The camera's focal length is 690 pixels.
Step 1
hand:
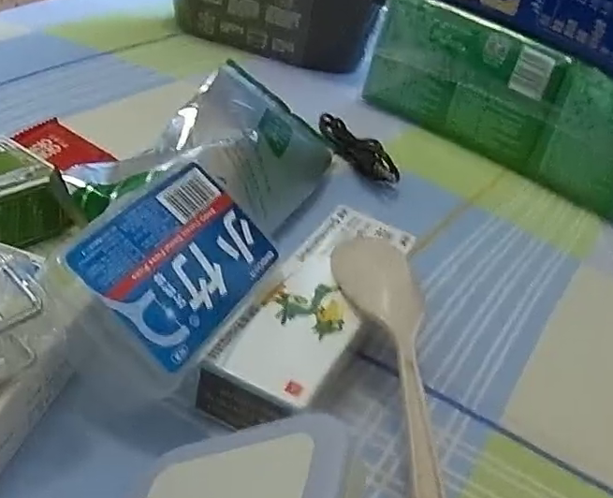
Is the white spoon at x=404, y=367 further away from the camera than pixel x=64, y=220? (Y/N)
N

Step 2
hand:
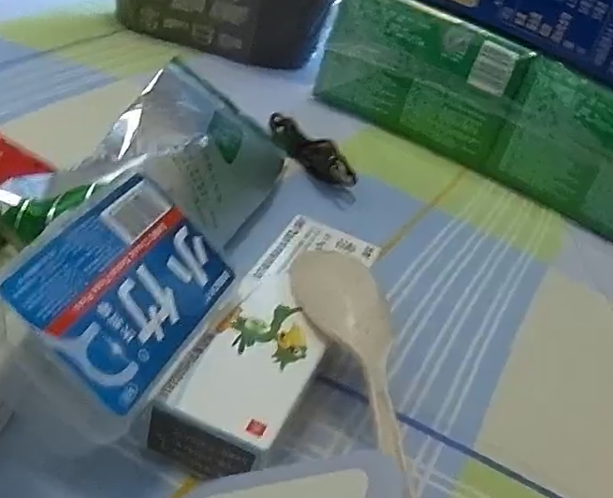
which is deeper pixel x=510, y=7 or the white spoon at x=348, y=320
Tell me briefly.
Looks like pixel x=510, y=7.

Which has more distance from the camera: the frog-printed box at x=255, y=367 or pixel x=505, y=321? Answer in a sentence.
I think pixel x=505, y=321.

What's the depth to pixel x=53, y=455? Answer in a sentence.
The depth is 19.4 centimeters.

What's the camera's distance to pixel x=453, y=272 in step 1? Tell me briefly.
Around 34.8 centimeters.

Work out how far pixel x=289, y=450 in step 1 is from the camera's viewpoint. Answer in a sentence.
The camera is 16.1 centimeters from pixel x=289, y=450 in step 1.

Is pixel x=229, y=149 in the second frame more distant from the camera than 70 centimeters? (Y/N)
N

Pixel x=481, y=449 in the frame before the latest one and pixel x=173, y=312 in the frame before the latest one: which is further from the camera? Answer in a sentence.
Pixel x=481, y=449 in the frame before the latest one is further.

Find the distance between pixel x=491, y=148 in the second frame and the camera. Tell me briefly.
45.2 centimeters from the camera.

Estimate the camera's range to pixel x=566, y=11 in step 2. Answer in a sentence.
Its depth is about 40.1 centimeters.

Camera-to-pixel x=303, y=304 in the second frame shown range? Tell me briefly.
Roughly 24.3 centimeters.

